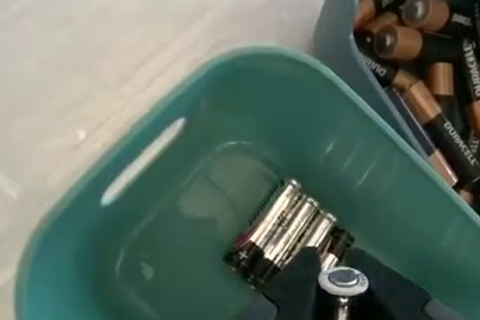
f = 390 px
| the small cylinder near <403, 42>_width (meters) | 0.012 |
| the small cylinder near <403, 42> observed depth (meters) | 0.159 |
